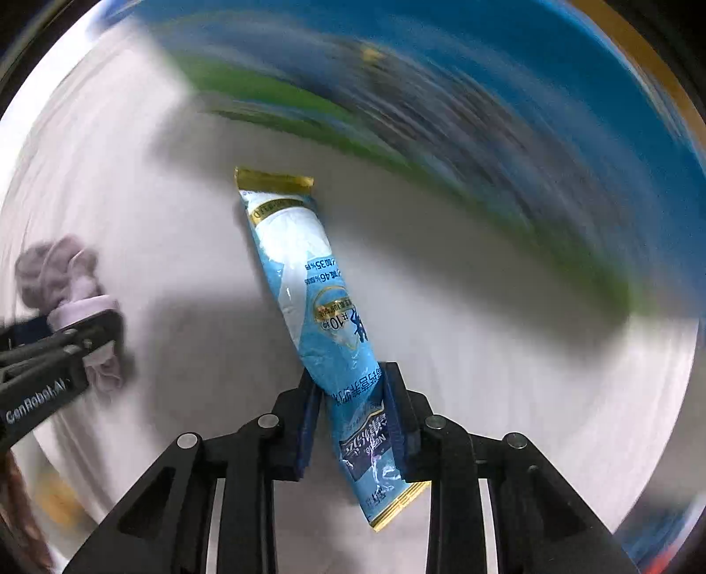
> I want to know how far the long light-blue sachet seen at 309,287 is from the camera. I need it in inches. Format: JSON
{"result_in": 4.3}
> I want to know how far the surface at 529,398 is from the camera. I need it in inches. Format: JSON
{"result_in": 5.5}
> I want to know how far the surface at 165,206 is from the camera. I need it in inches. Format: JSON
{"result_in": 5.5}
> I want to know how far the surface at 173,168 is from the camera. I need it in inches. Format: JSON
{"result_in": 5.7}
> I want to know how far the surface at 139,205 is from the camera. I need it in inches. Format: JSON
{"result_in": 5.5}
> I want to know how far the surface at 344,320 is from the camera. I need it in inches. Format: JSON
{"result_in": 4.2}
